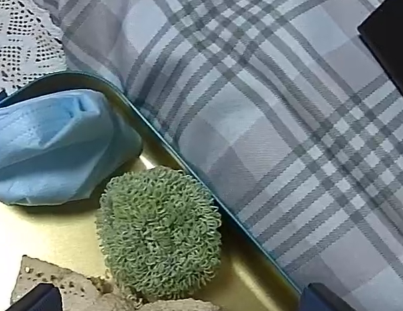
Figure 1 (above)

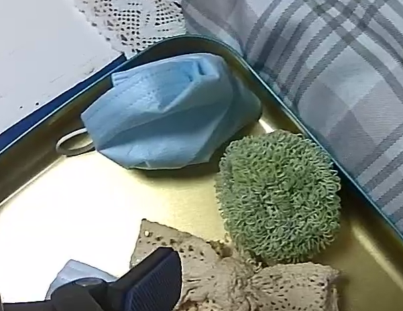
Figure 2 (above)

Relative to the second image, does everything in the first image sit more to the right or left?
left
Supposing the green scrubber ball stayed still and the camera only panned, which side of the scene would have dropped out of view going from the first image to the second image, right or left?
right
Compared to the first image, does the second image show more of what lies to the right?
no
